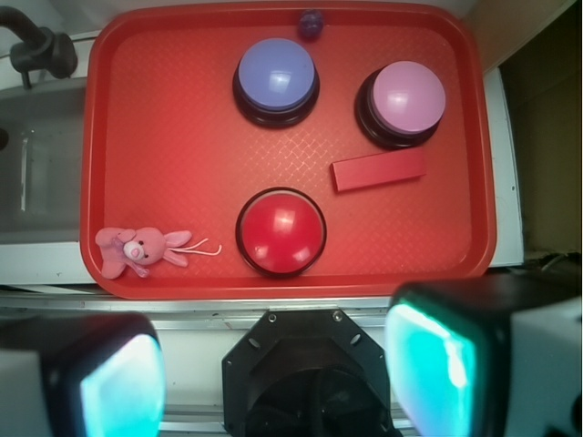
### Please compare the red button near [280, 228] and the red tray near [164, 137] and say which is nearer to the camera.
Closer: the red button

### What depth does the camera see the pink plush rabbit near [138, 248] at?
26.8 cm, roughly.

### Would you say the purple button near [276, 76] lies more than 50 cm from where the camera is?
Nope.

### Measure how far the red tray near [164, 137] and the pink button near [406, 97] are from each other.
~24.2 cm

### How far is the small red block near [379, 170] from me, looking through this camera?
29.1 cm.

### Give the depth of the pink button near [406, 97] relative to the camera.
The depth is 27.6 cm.

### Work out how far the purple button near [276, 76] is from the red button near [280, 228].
Roughly 14.1 cm.

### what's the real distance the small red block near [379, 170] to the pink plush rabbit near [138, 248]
Close to 23.8 cm.

